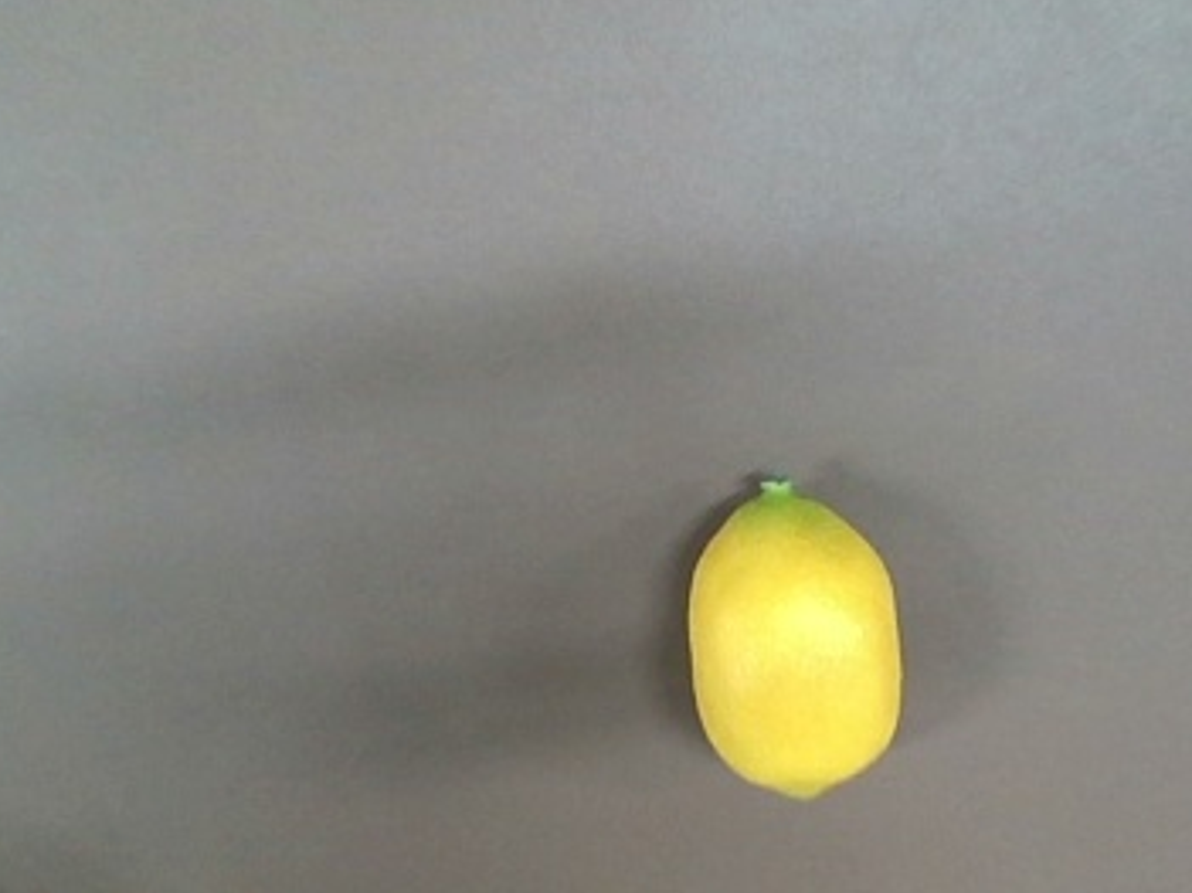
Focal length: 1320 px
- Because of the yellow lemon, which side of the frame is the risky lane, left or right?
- right
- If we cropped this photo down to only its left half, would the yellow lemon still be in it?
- no
